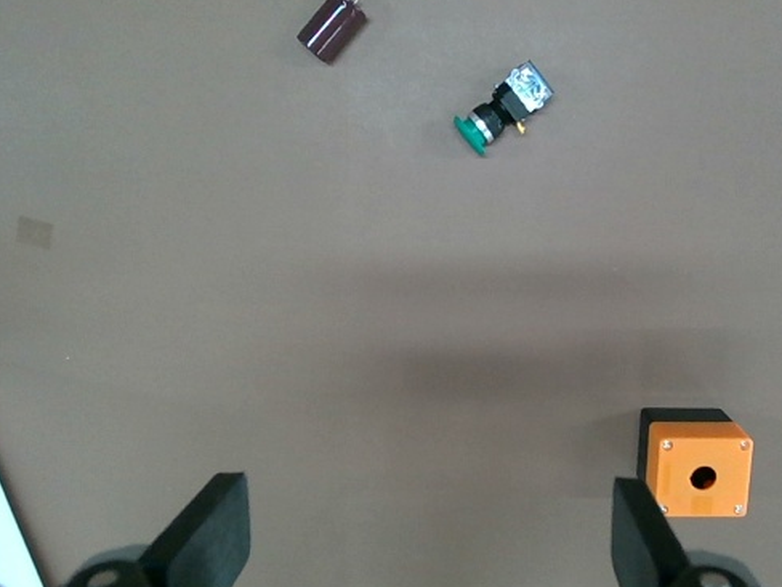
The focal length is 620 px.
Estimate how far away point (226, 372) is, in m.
0.564
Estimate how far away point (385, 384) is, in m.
0.565
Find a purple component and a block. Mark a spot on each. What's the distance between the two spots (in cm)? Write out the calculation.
Purple component: at (338, 16), depth: about 48.5 cm
Block: at (694, 454), depth: about 51.1 cm
Difference across the image: about 45.5 cm
Depth difference = 51.1 - 48.5 = 2.6 cm
Total distance = sqrt(difference across the image^2 + depth difference^2) = sqrt(45.5^2 + 2.6^2) = 45.6 cm
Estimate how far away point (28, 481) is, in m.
0.585
